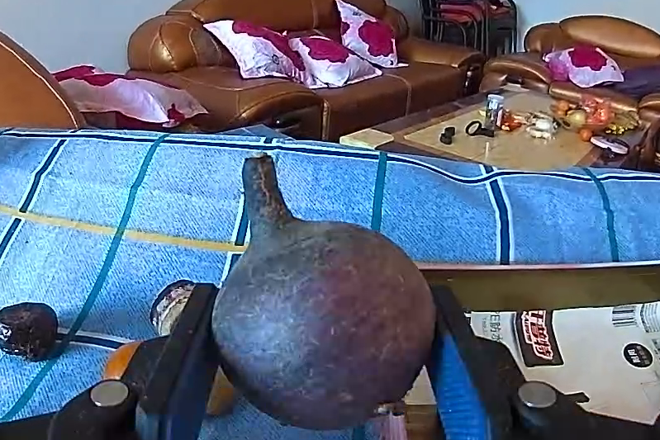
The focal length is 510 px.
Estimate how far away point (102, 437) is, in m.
0.06
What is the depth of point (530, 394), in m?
0.07
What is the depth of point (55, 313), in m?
0.25
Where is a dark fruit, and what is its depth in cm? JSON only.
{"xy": [323, 316], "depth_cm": 8.9}
